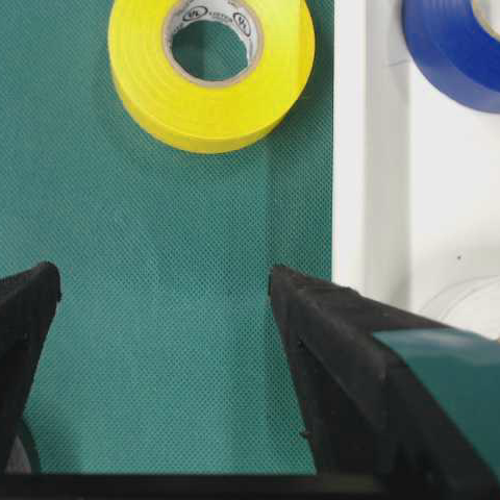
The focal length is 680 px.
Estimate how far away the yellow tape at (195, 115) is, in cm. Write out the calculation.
Real size ≈ 7.0 cm
Edges: (113, 76), (308, 76)
Size in pixels = 308 − 113 = 195 px
Distance = focal length × real size / size in pixels = 680 × 7.0 / 195 = 24.4 cm
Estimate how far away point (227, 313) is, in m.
0.25
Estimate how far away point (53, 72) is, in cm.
25.6
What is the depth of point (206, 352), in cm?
24.8
